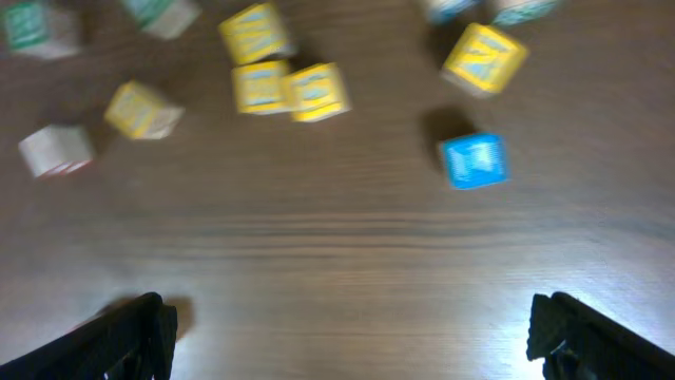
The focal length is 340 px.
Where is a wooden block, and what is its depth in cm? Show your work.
Location: (314, 88)
Edge pixels: (308, 68), (323, 119)
Apparent span = √((323 - 308)² + (119 - 68)²) = 53 px
Actual span ≈ 3.4 cm
Distance = focal length · actual span / apparent span = 340 · 3.4 / 53 = 21.8 cm
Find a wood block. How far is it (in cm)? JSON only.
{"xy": [57, 151], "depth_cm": 26.9}
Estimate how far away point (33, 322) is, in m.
0.336
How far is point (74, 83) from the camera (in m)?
0.291
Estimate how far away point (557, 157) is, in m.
0.236
